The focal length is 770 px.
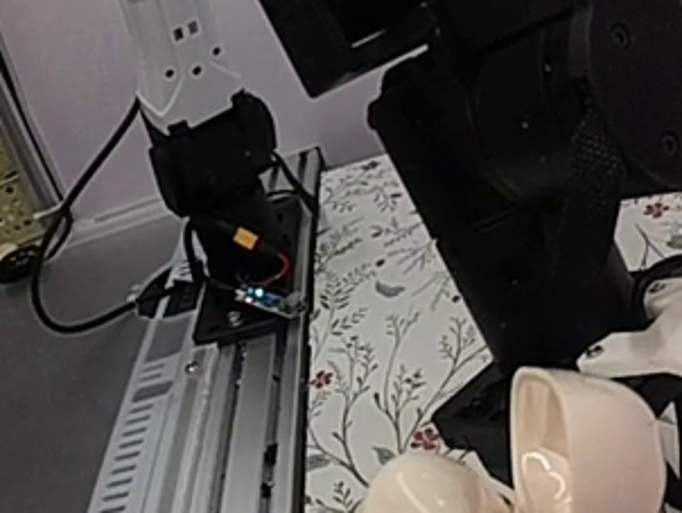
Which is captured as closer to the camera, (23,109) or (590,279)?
(590,279)

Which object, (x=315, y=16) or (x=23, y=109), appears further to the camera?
(x=23, y=109)

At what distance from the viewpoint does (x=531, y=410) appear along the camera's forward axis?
10.4 cm

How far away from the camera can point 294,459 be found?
408 mm

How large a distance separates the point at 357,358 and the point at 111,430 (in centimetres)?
16.9

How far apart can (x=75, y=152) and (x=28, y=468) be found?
40.6 centimetres

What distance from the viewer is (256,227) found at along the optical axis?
0.568 metres

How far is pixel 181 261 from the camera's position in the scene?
2.188 ft

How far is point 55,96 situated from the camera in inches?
29.63

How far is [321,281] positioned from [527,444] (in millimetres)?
461

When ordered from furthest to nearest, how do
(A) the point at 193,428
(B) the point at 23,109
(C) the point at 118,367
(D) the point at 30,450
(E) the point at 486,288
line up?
(B) the point at 23,109 > (C) the point at 118,367 > (D) the point at 30,450 > (A) the point at 193,428 > (E) the point at 486,288

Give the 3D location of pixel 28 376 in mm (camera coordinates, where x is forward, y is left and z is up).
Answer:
(578, 251, -96)

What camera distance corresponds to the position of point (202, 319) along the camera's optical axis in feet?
1.806

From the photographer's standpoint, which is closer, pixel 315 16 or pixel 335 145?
pixel 315 16

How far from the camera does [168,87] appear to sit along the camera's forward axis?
48.1 centimetres

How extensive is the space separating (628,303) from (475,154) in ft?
0.265

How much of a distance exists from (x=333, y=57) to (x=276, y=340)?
31.4 cm

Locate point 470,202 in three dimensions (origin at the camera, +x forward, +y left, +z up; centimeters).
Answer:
(23.1, -3.9, 1.6)

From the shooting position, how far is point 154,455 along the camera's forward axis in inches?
17.59

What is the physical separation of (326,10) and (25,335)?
525 millimetres

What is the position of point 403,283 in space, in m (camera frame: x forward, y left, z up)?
(0.523, -0.042, -0.018)

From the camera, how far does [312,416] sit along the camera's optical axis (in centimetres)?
43.3

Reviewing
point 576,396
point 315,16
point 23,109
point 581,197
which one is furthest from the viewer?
point 23,109
